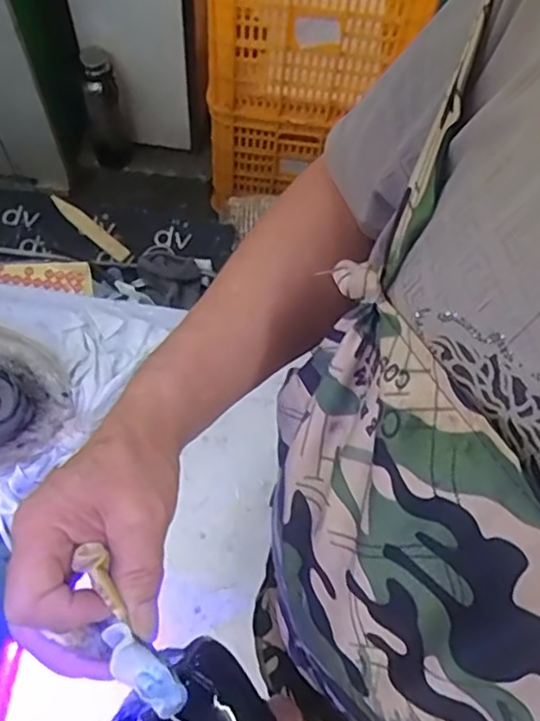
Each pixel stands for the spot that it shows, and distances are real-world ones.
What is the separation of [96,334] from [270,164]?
1.026 meters

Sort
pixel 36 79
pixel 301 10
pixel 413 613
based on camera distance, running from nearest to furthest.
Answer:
pixel 413 613 → pixel 301 10 → pixel 36 79

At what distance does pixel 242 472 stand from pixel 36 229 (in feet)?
1.640

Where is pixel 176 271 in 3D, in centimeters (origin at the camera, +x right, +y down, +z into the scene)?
(-12.8, -12.0, 85.6)

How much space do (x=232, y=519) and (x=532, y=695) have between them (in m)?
0.449

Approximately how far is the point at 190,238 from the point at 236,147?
2.406 feet

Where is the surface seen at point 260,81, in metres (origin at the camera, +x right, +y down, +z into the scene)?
(-0.022, -0.589, 1.349)

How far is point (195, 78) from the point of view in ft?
4.997

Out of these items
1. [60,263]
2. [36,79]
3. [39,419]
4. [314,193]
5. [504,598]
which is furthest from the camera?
[36,79]

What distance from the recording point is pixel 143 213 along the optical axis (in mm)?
943

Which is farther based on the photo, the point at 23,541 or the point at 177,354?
the point at 177,354

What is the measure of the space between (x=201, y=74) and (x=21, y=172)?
587mm

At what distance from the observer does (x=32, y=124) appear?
1605 mm

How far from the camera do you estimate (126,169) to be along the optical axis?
1753mm

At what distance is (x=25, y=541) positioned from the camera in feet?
0.957

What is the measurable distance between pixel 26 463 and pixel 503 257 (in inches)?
20.85

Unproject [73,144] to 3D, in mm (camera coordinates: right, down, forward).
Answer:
(-527, -578, 1676)

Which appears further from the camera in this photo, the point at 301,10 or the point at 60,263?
the point at 301,10

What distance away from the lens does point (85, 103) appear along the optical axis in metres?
1.610

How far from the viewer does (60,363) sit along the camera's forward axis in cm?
68.1

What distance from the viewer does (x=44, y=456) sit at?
24.63 inches

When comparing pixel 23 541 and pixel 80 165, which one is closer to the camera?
pixel 23 541

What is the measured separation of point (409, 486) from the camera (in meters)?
0.255
